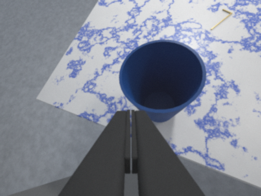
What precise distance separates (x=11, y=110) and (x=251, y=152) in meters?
2.009

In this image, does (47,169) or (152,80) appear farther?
(47,169)

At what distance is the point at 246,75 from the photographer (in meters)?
0.211

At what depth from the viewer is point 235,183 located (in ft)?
2.732

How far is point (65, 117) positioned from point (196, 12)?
4.382 ft

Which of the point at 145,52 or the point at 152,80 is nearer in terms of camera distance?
the point at 145,52

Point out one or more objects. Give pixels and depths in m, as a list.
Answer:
- cup (162,78): 0.192 m
- hex key (226,11): 0.266 m

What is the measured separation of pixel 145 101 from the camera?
22.6 cm

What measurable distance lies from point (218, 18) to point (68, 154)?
1.329m

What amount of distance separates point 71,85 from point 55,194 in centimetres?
33.3

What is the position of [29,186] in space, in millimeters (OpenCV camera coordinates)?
(-881, 770, 1097)

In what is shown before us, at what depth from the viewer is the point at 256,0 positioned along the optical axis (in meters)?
0.263

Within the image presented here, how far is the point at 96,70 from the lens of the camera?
0.280m

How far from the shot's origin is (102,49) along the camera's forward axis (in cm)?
30.0

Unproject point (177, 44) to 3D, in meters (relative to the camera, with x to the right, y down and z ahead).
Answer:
(0.049, -0.056, 0.132)

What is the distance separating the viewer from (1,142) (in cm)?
132.3

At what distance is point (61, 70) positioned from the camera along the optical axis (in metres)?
0.302

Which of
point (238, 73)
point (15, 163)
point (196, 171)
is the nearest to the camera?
point (238, 73)
